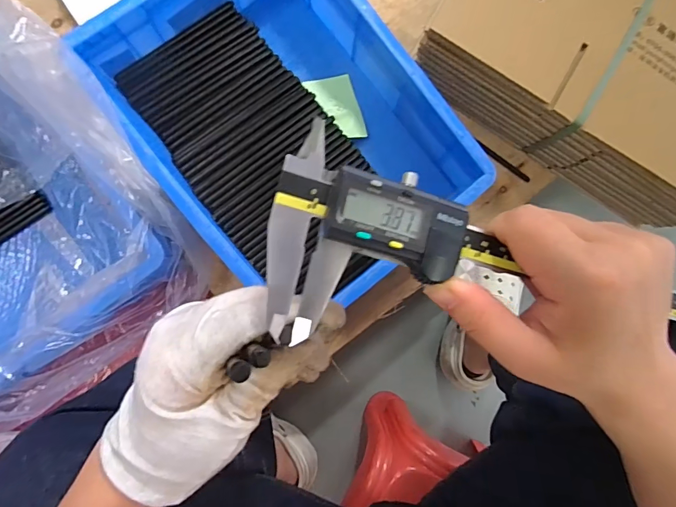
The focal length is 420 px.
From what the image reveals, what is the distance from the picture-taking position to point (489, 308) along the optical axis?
16.6 cm

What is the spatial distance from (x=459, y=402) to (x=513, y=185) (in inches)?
14.61

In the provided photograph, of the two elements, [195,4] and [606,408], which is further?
[195,4]

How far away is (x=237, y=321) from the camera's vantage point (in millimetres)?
176

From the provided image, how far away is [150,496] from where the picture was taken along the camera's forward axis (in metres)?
0.198

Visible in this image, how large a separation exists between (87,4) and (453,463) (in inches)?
30.25

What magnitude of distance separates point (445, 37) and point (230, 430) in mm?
458

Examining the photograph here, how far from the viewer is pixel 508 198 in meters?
0.590

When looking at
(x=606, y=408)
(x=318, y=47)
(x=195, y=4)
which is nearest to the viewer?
(x=606, y=408)

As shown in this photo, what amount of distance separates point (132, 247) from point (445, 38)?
41.8 centimetres

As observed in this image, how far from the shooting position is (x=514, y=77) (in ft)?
1.502

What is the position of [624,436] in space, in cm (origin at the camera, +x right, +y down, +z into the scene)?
(13.3, 8.5, 18.1)

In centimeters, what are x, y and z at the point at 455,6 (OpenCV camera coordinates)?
(13.5, -28.1, 46.2)

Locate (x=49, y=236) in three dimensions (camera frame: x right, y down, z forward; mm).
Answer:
(-383, -22, 598)

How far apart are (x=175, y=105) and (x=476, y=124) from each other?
0.414m

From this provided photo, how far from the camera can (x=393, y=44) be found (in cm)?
48.3

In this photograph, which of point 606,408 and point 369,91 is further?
point 369,91

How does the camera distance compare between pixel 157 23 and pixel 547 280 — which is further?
pixel 157 23

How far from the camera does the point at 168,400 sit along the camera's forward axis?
6.87 inches

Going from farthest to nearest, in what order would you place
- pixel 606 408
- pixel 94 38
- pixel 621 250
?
pixel 94 38 → pixel 606 408 → pixel 621 250

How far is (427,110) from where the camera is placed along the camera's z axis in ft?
1.608

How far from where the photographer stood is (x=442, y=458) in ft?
1.779

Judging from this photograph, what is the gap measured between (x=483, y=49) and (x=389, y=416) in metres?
0.524
